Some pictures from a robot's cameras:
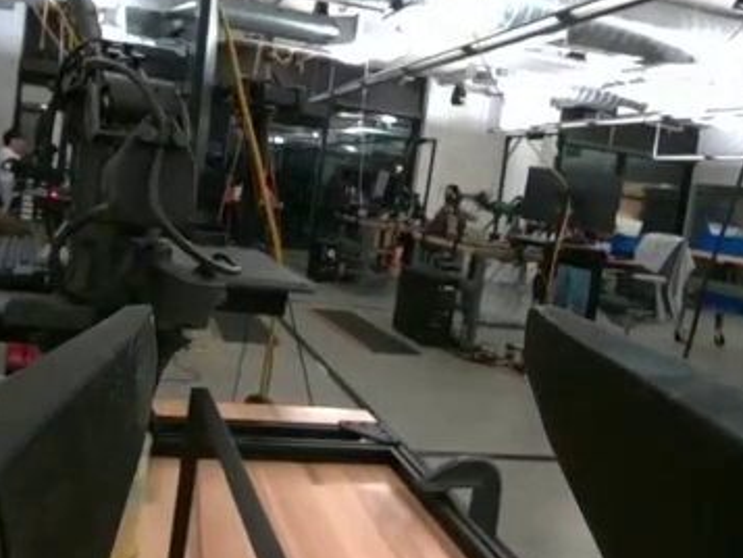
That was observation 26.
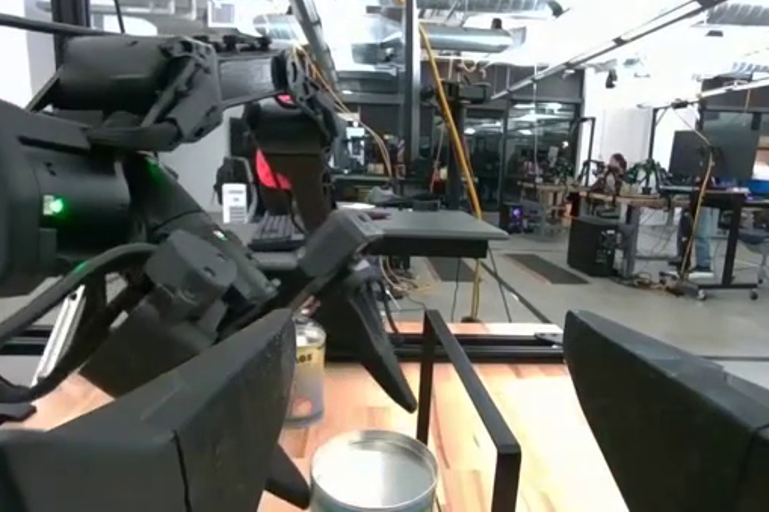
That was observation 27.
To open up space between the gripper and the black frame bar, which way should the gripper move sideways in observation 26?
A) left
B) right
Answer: B
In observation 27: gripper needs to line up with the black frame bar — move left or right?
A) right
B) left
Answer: A
